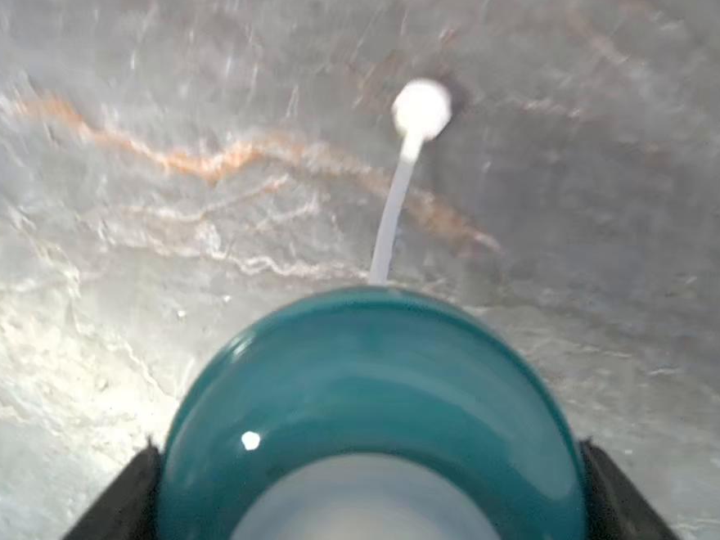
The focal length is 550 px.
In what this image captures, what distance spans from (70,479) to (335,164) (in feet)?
0.442

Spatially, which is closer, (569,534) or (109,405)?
(569,534)

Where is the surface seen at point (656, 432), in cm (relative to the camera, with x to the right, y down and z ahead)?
(10.8, 5.3, 21.2)

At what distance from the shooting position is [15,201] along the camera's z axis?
18.8 centimetres

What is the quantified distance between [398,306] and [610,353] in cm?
15.0

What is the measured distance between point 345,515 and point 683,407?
0.597ft

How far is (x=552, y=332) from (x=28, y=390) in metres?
0.184

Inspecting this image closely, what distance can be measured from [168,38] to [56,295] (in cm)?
9.2

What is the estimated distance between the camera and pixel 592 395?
209 millimetres

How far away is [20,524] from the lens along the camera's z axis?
7.93 inches

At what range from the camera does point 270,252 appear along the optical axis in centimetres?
19.5

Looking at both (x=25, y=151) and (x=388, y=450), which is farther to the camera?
(x=25, y=151)

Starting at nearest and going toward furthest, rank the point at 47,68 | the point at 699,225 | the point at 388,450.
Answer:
1. the point at 388,450
2. the point at 47,68
3. the point at 699,225

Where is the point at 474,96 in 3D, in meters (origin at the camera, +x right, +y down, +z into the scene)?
(0.042, -0.059, 0.193)

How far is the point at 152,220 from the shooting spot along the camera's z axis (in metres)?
0.192

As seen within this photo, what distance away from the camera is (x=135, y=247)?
0.631ft

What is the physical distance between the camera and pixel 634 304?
20.6 centimetres

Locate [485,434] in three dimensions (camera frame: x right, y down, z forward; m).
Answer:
(0.017, 0.020, 0.080)

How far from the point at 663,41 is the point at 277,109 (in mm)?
145

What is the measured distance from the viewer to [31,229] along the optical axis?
0.190 m

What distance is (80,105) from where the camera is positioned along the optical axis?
185mm

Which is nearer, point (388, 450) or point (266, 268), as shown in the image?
point (388, 450)

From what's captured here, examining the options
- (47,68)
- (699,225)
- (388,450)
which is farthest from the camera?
(699,225)
